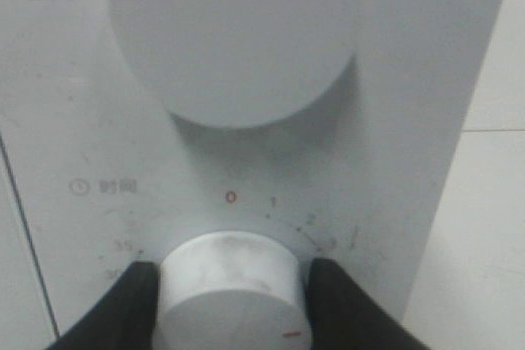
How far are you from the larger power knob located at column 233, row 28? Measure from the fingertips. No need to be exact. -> 70 millimetres
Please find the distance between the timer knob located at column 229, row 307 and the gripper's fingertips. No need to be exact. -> 14 millimetres
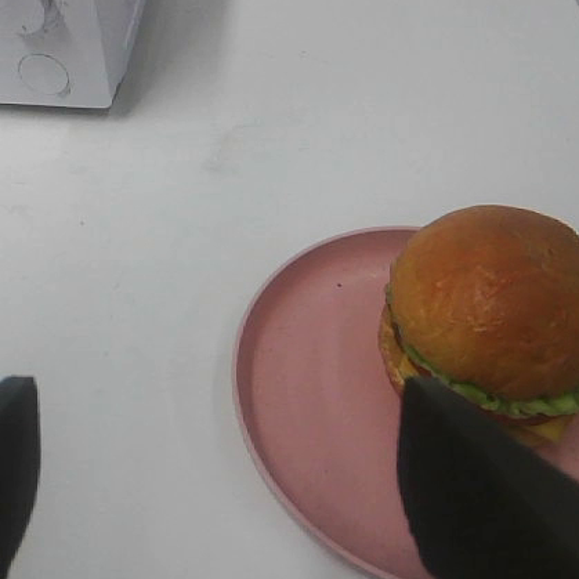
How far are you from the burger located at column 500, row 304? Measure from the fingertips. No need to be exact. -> 194 millimetres
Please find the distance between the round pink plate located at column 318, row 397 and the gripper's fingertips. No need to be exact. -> 266 millimetres
